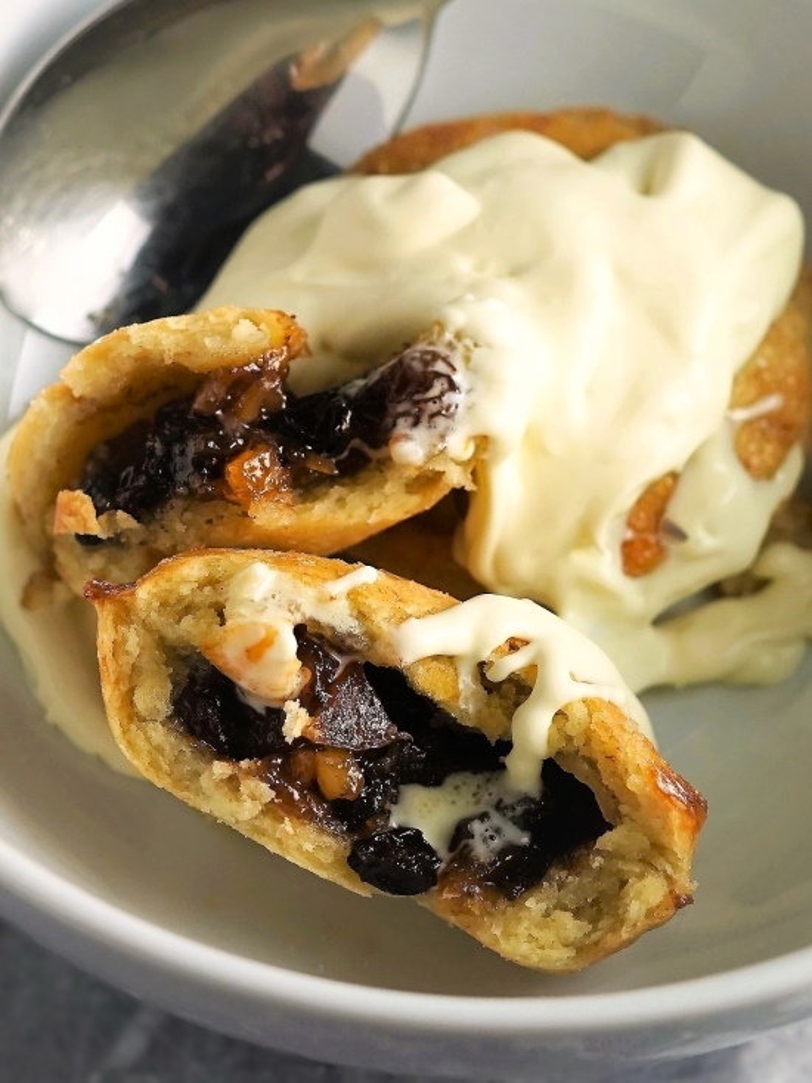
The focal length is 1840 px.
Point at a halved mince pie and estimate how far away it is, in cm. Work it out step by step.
Pixel: (397, 749)
Edge pixels: (87, 590), (690, 887)
Span in pixels = √((690 - 87)² + (887 - 590)²) = 672 px
Actual span ≈ 6.6 cm
Depth = focal length × actual span / span in pixels = 1840 × 6.6 / 672 = 18.1 cm
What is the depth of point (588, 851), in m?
0.182
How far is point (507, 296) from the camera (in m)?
0.211
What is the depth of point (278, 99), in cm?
24.4
